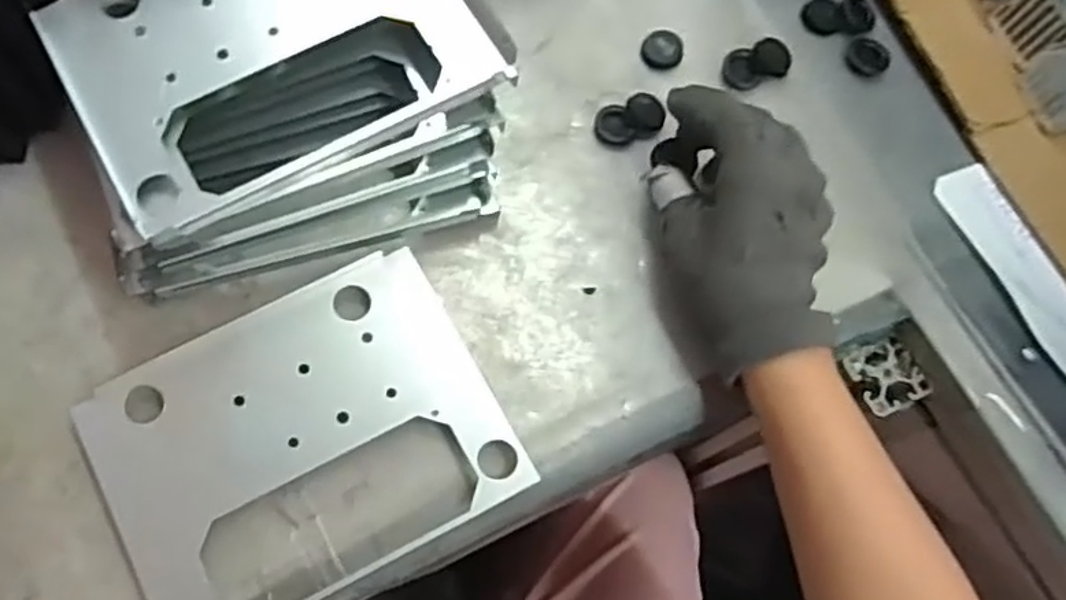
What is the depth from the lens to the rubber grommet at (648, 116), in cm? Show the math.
Opposite edges: (645, 92), (645, 139)
Actual size across the view ≈ 2.7 cm
Apparent size = 139 - 92 = 47 px
Focal length ≈ 790 px
Depth = focal length × actual size / apparent size = 790 × 2.7 / 47 = 45.4 cm
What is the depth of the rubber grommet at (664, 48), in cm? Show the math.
Opposite edges: (639, 50), (684, 50)
Actual size across the view ≈ 2.8 cm
Apparent size = 684 - 639 = 45 px
Depth = focal length × actual size / apparent size = 790 × 2.8 / 45 = 49.2 cm
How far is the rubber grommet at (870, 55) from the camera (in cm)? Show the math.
Opposite edges: (843, 57), (891, 57)
Actual size across the view ≈ 3.0 cm
Apparent size = 891 - 843 = 48 px
Depth = focal length × actual size / apparent size = 790 × 3.0 / 48 = 49.4 cm
